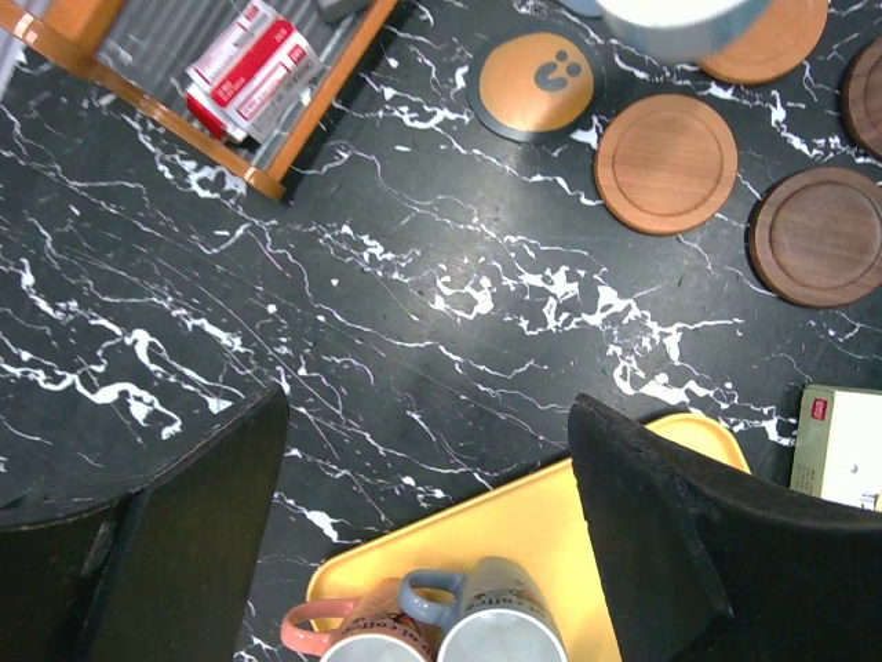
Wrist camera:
camera frame (x right, y down, z forward): where is the light blue cup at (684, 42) relative to the fingertip point, in inches?
(3.9, -5.2, 2.2)
